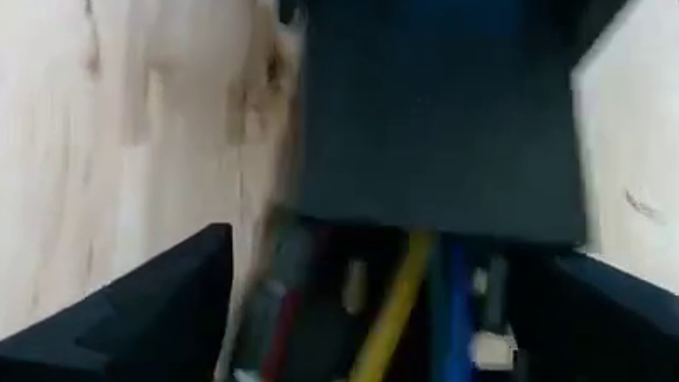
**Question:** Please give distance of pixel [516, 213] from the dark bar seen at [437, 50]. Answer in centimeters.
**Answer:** around 3.1 cm

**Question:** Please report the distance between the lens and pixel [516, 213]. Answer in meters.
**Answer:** around 0.089 m

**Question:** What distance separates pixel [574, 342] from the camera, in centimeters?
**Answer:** around 7.8 cm

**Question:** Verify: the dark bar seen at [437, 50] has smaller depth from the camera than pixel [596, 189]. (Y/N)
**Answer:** Y

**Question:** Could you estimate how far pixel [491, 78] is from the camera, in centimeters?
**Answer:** around 9.5 cm

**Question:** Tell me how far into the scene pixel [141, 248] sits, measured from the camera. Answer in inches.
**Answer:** around 4.9 in

